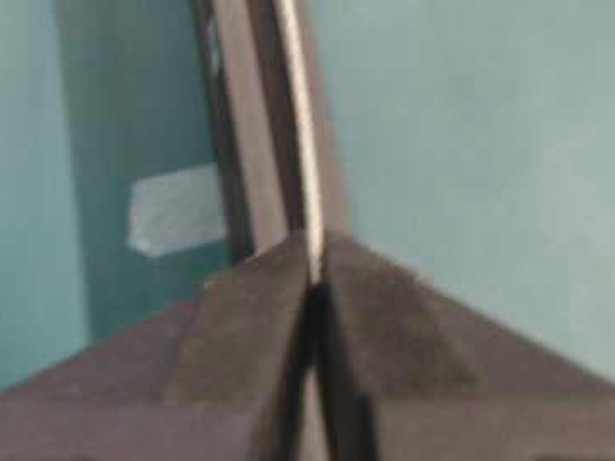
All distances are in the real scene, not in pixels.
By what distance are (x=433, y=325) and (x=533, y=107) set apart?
160 millimetres

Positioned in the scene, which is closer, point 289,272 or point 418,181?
point 289,272

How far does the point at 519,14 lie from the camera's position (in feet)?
0.907

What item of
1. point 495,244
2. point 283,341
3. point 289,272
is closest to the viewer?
point 283,341

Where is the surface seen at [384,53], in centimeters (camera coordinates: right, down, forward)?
(1.9, -4.3, 26.1)

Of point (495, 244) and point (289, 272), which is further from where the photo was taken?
point (495, 244)

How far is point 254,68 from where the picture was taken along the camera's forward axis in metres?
0.207

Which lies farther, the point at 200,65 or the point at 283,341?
the point at 200,65

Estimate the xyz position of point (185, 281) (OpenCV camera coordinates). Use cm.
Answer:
(-2.6, 1.1, 22.4)

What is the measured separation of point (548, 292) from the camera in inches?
9.70

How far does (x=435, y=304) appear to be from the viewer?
0.421 ft

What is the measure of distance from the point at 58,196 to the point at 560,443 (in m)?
0.158

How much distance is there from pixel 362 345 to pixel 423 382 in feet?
0.040

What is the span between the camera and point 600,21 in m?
0.282

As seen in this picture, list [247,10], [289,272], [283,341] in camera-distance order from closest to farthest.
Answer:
[283,341], [289,272], [247,10]

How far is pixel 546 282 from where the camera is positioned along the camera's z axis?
0.811 feet

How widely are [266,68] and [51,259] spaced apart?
0.059 m

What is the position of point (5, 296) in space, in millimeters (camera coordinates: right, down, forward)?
(-60, 13, 214)

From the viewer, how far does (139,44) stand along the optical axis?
0.244 metres

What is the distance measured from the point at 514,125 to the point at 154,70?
0.289 feet

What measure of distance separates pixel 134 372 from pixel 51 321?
121 mm

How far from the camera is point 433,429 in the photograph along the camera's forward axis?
83mm

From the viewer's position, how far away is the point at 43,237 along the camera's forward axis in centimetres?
22.1
